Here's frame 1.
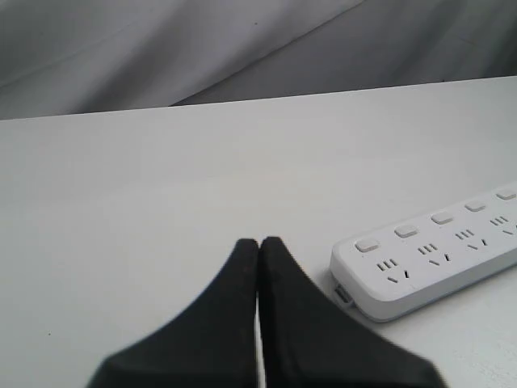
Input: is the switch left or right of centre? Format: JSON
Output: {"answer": "right"}
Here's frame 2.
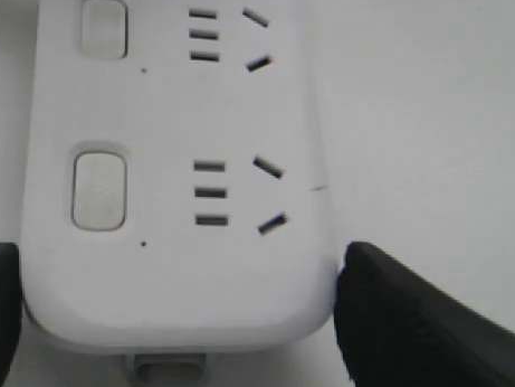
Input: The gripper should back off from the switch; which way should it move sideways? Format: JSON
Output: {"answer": "right"}
